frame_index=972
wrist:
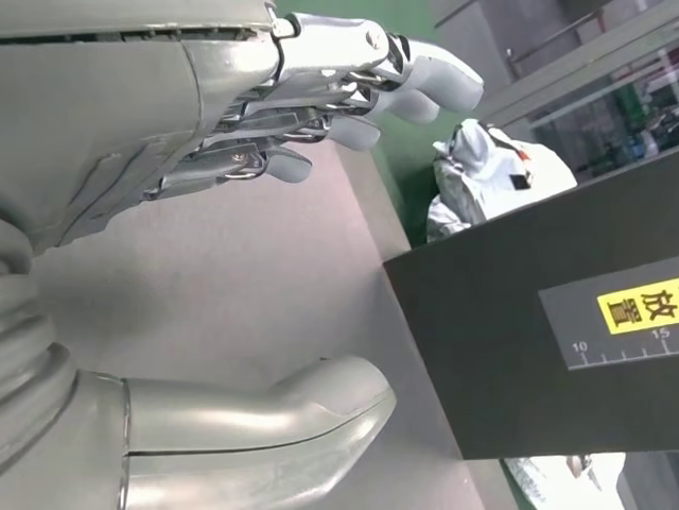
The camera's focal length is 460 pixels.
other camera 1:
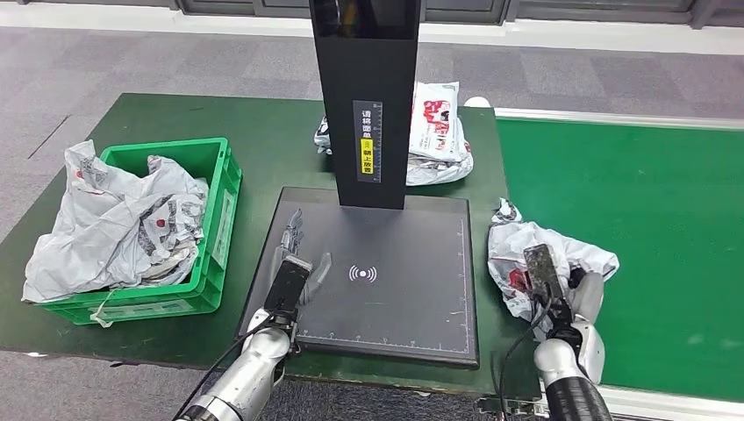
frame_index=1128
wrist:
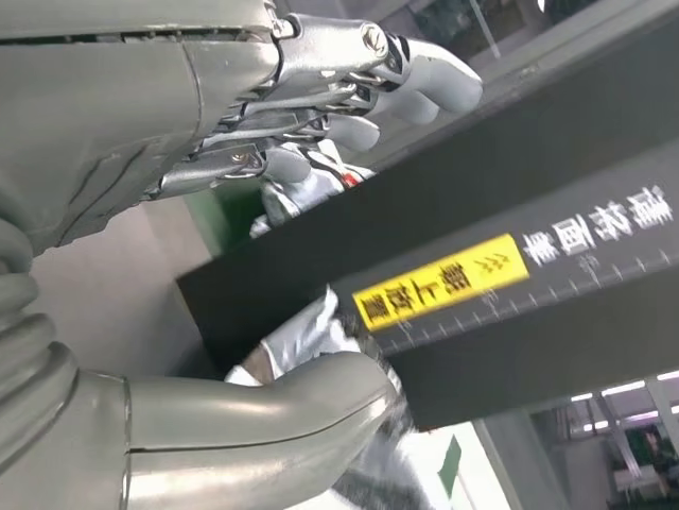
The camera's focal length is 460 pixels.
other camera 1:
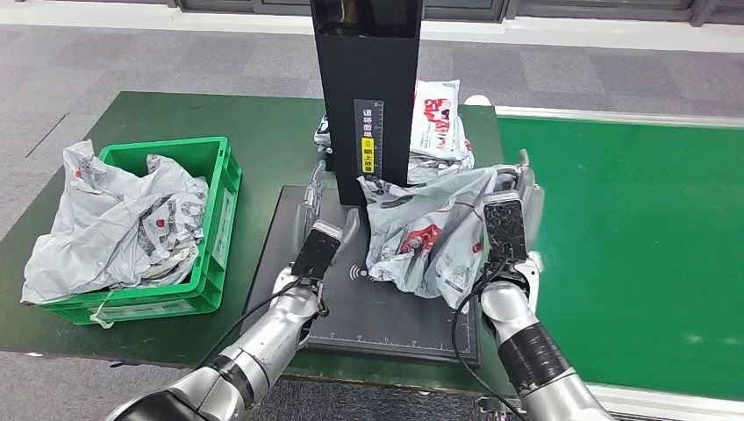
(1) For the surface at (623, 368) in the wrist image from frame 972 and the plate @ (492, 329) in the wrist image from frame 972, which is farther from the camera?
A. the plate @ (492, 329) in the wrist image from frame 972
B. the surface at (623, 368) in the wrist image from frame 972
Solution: A
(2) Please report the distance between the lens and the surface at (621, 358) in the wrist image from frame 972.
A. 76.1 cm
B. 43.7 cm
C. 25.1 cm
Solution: C
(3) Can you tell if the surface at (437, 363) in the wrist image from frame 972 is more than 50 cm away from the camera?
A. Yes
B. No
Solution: B
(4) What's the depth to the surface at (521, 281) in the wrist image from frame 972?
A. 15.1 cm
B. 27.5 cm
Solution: B
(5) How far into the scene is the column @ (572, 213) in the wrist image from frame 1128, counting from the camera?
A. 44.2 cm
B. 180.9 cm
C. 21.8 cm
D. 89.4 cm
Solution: C
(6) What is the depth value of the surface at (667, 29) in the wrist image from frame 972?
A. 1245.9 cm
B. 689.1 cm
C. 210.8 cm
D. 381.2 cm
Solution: C
